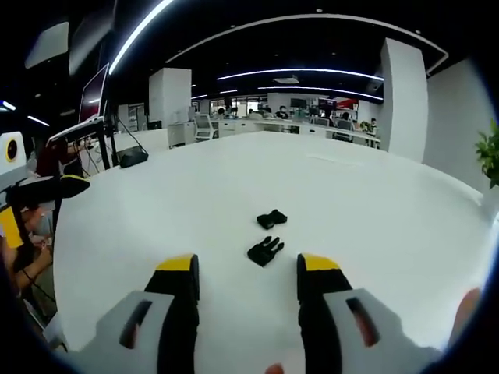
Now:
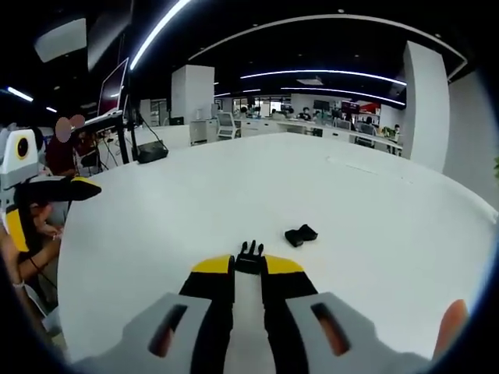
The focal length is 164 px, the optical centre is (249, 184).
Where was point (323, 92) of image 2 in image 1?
[299, 90]
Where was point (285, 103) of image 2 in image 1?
[262, 102]
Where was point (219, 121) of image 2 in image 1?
[196, 124]
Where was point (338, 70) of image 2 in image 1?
[315, 68]
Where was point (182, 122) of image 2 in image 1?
[160, 126]
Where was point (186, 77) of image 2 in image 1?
[164, 80]
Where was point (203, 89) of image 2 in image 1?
[180, 92]
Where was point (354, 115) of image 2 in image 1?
[332, 112]
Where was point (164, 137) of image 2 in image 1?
[143, 141]
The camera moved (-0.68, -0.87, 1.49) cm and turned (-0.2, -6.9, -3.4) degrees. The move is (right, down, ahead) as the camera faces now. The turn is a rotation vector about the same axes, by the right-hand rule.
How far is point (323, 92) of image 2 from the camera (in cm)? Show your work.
Match in image 1: (299, 90)
Lens distortion: too large to triangulate
Depth ~ 422.6 cm
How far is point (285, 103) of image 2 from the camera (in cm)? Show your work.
Match in image 1: (262, 102)
Lens distortion: too large to triangulate
Depth ~ 450.0 cm
